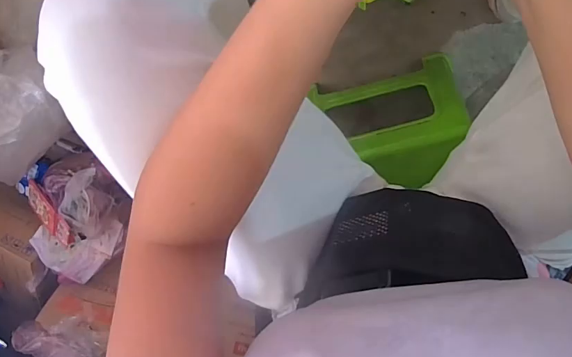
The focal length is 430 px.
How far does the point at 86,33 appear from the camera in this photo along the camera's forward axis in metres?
0.239

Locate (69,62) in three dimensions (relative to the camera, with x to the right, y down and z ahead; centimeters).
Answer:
(-14.3, -7.1, 24.7)

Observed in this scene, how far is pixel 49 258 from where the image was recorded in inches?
35.45

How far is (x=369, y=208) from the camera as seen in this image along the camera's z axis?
1.260 ft

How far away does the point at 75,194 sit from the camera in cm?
84.7

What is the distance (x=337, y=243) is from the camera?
36.4 centimetres

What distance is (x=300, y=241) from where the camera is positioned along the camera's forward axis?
0.380 meters

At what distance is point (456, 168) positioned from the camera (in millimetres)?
430

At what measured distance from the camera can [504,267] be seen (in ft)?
1.077

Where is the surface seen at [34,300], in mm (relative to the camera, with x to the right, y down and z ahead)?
(-638, 330, 924)

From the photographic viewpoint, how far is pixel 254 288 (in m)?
0.414
